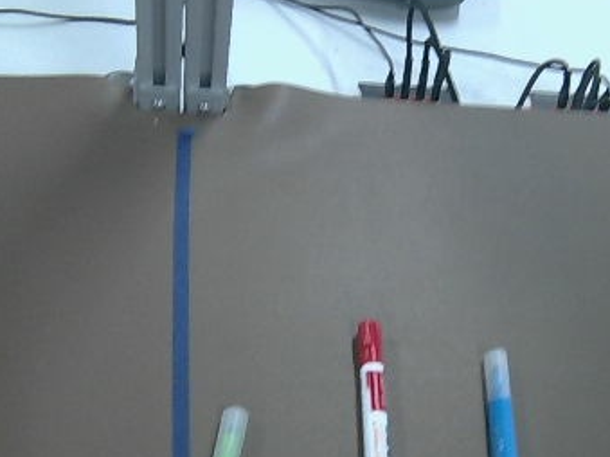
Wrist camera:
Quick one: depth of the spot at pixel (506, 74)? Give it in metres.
~0.923 metres
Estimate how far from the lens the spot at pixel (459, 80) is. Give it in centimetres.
~88.0 centimetres
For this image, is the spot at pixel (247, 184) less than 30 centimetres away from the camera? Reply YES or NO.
NO
